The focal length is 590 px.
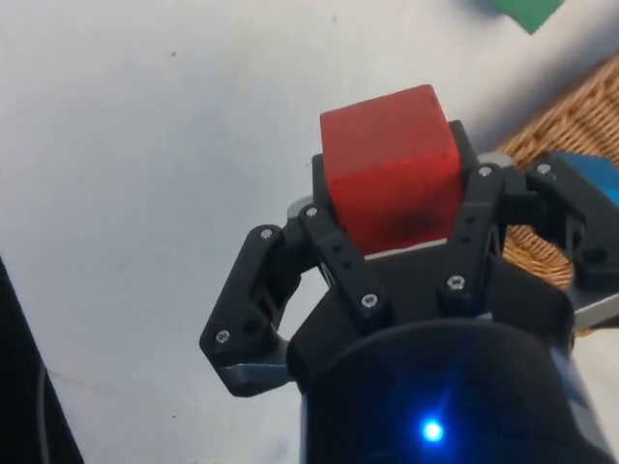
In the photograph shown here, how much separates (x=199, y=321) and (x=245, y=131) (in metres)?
0.21

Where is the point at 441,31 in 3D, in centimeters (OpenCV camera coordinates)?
(8.9, -14.5, 40.7)

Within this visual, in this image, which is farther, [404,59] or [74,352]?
[74,352]

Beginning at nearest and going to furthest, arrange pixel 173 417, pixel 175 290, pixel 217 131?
pixel 217 131
pixel 175 290
pixel 173 417

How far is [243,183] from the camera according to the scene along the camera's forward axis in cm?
47.8

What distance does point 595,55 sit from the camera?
1.375ft

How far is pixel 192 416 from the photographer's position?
25.90 inches

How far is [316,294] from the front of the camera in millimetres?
550

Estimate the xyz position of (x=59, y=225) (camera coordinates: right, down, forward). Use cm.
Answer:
(-21.3, -1.4, 50.2)

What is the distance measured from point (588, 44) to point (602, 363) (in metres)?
0.34

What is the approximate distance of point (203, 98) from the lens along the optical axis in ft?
1.42

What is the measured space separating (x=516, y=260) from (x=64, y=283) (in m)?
0.40

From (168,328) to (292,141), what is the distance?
23.7 cm

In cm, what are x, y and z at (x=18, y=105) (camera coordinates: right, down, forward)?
(-21.6, -10.1, 43.8)

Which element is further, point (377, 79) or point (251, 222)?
point (251, 222)

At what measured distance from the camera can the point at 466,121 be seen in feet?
1.47

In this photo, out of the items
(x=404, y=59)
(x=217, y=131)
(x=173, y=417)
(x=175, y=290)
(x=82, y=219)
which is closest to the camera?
(x=404, y=59)

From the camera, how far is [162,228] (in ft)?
1.66

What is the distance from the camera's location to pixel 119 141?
17.92 inches

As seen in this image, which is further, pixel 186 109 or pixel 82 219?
pixel 82 219

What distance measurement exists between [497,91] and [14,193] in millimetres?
389

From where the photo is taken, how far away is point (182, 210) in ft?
1.62

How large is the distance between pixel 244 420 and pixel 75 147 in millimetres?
356
